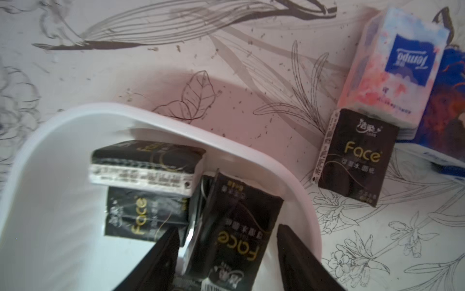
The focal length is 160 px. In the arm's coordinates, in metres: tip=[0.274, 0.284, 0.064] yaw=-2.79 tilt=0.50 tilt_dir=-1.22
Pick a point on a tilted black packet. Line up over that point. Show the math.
Tilted black packet: at (241, 201)
Going straight down, the gripper lands at: (229, 232)
Offset right in the image: about 0.007 m
Offset up in the image: about 0.017 m
Image right, in the arm's axes = (cos(yaw), sin(yaw)) = (cos(-2.79), sin(-2.79)) = (-0.939, -0.344)
Image up, in the arm's axes = (-sin(yaw), cos(yaw)) = (0.344, -0.939)
Move = offset right * image right + offset up * image up = 0.007 * (-0.939, -0.344) + 0.017 * (0.344, -0.939) = (-0.001, -0.018) m
Goal = tip + move = (0.274, 0.284) + (-0.001, -0.018) = (0.273, 0.266) m
Length of the move = sqrt((-0.001)^2 + (-0.018)^2) = 0.018 m
Lined up to begin with (within 0.02 m)? 0.018 < 0.02, so yes
